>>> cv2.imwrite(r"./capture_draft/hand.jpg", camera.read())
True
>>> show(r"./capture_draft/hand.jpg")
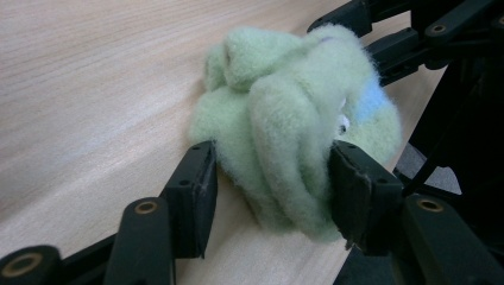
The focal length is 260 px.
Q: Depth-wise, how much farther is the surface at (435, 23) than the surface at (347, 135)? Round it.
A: About 2 cm further away.
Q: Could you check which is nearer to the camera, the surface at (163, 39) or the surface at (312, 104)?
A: Should be the surface at (312, 104).
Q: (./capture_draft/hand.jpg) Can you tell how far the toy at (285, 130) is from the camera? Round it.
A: It's roughly 9 cm from the lens.
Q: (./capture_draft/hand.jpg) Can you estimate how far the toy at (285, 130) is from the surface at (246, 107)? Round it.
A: It comes to 2 cm.
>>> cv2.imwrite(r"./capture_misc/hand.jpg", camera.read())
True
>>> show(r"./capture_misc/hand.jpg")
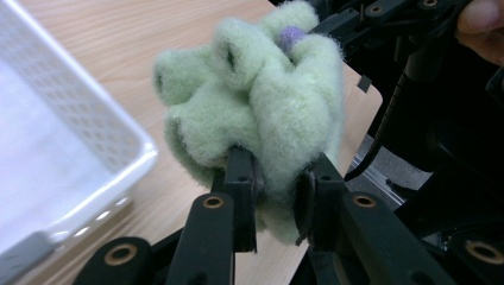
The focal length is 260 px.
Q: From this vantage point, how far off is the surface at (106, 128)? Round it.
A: That's 17 cm.
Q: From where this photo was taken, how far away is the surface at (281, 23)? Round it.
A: 13 cm from the camera.
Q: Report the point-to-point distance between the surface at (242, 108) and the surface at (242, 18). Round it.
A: The distance is about 38 cm.
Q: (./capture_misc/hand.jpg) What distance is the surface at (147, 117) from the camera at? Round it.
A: Estimated at 25 cm.
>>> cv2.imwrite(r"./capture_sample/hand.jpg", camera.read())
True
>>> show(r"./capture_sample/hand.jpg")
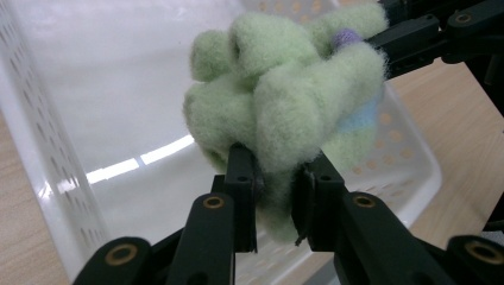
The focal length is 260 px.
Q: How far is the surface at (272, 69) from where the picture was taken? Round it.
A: It's about 8 cm away.
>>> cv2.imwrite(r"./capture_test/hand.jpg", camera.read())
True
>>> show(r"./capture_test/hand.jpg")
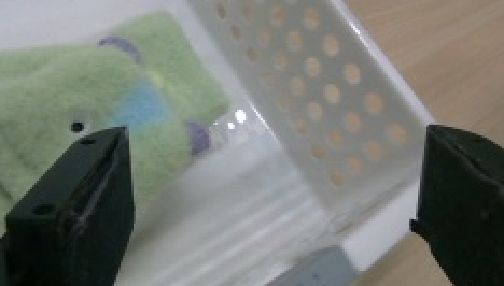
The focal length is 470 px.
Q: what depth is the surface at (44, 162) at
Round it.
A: 16 cm.
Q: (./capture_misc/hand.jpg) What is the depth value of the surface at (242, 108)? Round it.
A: 9 cm, roughly.
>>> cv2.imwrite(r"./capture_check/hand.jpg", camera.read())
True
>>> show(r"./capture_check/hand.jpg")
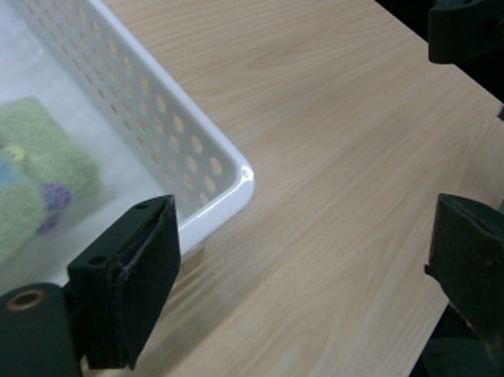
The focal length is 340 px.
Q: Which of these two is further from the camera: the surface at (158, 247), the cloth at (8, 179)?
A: the cloth at (8, 179)
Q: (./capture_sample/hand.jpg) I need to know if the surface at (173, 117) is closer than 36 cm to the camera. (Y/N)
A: Y
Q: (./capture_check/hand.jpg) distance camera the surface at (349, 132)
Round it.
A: Estimated at 30 cm.
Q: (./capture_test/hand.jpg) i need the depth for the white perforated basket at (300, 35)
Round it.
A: The camera is 21 cm from the white perforated basket at (300, 35).
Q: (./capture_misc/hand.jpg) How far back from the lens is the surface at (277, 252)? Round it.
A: Looks like 23 cm.
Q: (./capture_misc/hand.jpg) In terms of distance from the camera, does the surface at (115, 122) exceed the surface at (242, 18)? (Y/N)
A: N
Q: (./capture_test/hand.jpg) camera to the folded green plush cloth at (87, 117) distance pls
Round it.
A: Maybe 17 cm.
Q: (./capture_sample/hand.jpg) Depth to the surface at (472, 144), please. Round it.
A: I'd say 38 cm.
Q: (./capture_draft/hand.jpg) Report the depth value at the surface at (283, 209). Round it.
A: It's roughly 10 cm from the lens.
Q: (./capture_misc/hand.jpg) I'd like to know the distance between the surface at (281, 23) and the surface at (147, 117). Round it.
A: It comes to 17 cm.
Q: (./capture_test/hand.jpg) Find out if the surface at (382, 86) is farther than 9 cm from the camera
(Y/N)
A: Y
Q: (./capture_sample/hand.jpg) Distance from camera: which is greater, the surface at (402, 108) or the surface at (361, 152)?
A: The more distant is the surface at (402, 108).
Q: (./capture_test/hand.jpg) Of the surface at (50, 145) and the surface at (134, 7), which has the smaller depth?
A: the surface at (50, 145)
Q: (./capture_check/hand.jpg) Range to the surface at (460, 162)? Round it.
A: Approximately 32 cm.
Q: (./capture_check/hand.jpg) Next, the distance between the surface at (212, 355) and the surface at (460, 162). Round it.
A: I get 29 cm.
